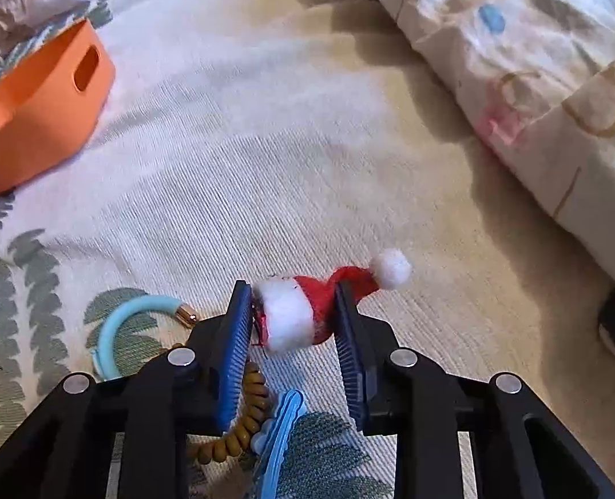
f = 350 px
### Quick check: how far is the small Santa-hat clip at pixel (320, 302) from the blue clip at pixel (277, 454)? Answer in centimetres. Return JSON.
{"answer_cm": 6.2}

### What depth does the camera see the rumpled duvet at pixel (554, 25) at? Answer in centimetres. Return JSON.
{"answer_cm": 13.6}

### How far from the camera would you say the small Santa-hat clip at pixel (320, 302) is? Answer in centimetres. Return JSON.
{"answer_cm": 11.7}

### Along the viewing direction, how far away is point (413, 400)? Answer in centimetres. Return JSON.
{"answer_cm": 6.9}

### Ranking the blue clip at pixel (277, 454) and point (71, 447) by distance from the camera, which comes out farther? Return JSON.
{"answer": "blue clip at pixel (277, 454)"}

